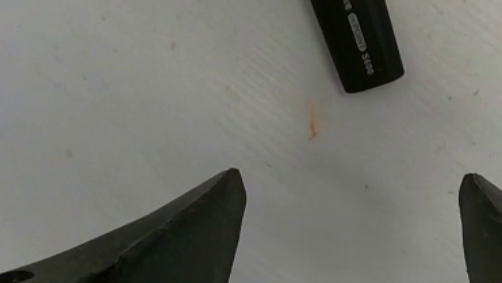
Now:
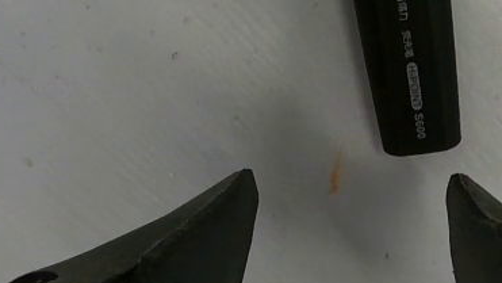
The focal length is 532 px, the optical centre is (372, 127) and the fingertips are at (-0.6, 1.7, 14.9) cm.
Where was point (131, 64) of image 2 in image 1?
[141, 58]
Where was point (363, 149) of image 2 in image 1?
[330, 96]
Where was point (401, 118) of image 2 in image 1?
[351, 60]
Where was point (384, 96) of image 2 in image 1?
[337, 47]
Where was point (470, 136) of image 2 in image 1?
[413, 71]
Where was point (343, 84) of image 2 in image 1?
[305, 46]
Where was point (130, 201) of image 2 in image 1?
[154, 172]
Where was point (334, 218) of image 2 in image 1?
[317, 159]
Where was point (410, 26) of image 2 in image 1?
out of view
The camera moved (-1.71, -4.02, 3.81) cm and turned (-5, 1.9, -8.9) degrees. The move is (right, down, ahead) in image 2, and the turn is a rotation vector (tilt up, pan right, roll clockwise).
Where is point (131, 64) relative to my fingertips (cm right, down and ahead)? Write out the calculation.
Same point in image 1: (141, 58)
Lens distortion: small
With the camera's turn undone = (141, 58) rotated by (5, -1.9, 8.9) degrees = (133, -29)
Disparity in y = -29 - 64 = -93 px
Pixels from centre = -29 - 127 = -156 px
Depth = (focal length * move down - pixels from centre * move ahead) / disparity = (532 * (-4.02) - (-156) * 3.81) / (-93) = (-2138.64 - (-594.36)) / (-93) = -1544.28 / (-93) = 16.6 cm
Right of the camera = (x - centre x) * depth / focal length = (131 - 372) * 16.6 / 532 = -7.5 cm
Down from the camera = (y - centre y) * depth / focal length = (64 - 127) * 16.6 / 532 = -2.0 cm
From the fingertips = (right, down, depth) - fingertips = (-7.5, -2.0, 16.6) - (-0.6, 1.7, 14.9) = (-6.9, -3.7, 1.7) cm
Between the fingers? no
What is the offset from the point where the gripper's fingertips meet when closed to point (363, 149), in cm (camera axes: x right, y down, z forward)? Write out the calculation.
Same point in image 1: (330, 96)
Lens distortion: small
With the camera's turn undone = (330, 96) rotated by (5, -1.9, 8.9) degrees = (321, 41)
Disparity in y = 41 - 149 = -108 px
Pixels from centre = 41 - 127 = -86 px
Depth = (focal length * move down - pixels from centre * move ahead) / disparity = (532 * (-4.02) - (-86) * 3.81) / (-108) = (-2138.64 - (-327.66)) / (-108) = -1810.98 / (-108) = 16.8 cm
Right of the camera = (x - centre x) * depth / focal length = (363 - 372) * 16.8 / 532 = -0.3 cm
Down from the camera = (y - centre y) * depth / focal length = (149 - 127) * 16.8 / 532 = 0.7 cm
From the fingertips = (right, down, depth) - fingertips = (-0.3, 0.7, 16.8) - (-0.6, 1.7, 14.9) = (0.3, -1.0, 1.9) cm
Between the fingers? no
